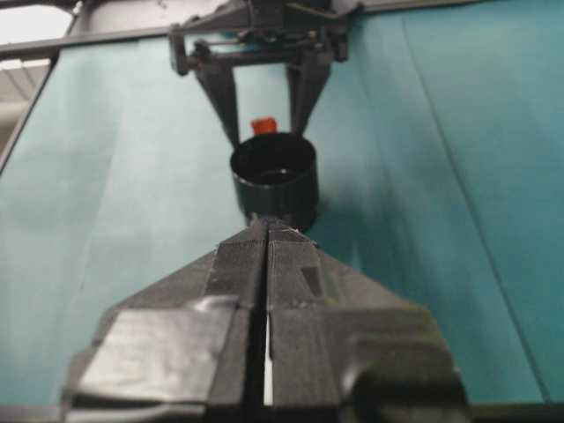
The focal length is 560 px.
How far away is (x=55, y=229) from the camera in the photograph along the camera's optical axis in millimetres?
512

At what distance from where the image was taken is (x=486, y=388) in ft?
1.193

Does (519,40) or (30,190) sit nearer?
(30,190)

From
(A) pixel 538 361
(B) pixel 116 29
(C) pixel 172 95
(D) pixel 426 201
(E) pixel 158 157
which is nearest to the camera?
(A) pixel 538 361

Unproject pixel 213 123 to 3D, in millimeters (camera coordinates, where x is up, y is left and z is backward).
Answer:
(126, 88, -610)

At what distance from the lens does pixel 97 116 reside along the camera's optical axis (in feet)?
2.111

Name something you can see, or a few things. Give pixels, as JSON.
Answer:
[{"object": "holder", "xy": [274, 180]}]

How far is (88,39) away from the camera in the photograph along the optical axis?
0.781 m

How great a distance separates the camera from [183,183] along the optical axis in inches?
21.31

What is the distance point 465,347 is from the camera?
1.268 ft

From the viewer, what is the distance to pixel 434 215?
1.575 feet

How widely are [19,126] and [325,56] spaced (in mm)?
406

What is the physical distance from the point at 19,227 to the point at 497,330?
1.414ft

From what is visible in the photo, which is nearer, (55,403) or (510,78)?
(55,403)

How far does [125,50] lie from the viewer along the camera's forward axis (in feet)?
2.481

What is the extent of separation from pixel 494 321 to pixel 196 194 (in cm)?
29.0

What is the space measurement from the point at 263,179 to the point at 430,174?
0.158 m

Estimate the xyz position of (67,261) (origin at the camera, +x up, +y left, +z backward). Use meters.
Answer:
(-0.021, 0.199, -0.482)
